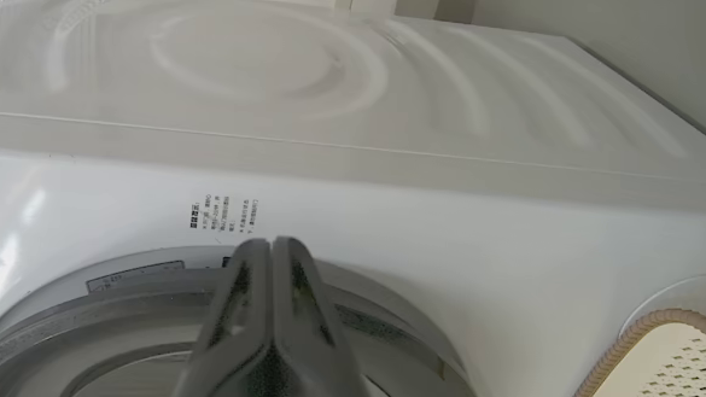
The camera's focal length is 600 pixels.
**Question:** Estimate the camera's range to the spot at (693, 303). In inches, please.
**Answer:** It's 21.1 in away.

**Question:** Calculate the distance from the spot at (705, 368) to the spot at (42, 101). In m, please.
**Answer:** I'd say 0.587 m.

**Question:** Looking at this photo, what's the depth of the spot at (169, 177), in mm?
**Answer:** Approximately 388 mm.

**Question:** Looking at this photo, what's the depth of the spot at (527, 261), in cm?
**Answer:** Estimated at 48.1 cm.

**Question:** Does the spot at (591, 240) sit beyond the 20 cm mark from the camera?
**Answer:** yes

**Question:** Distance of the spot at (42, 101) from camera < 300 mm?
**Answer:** no

